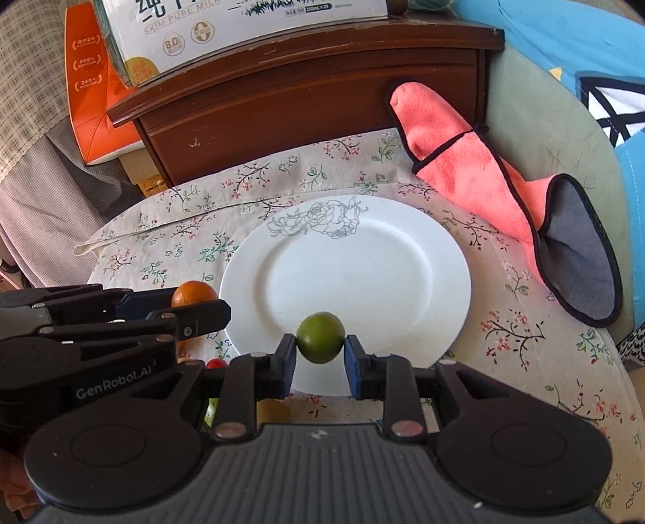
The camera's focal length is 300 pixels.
Relative to the camera, the spot at (x=292, y=149) sits at a depth of 0.337 m.
Seen from the camera, the spot at (x=505, y=337) lies at a depth of 0.189 m.
The distance of the spot at (x=558, y=226) from the spot at (x=396, y=370) is about 0.249 m.
The camera is separated from the spot at (x=396, y=370) by 0.087 m.
The distance separating the spot at (x=574, y=241) and the spot at (x=423, y=86) is roughly 0.229 m.
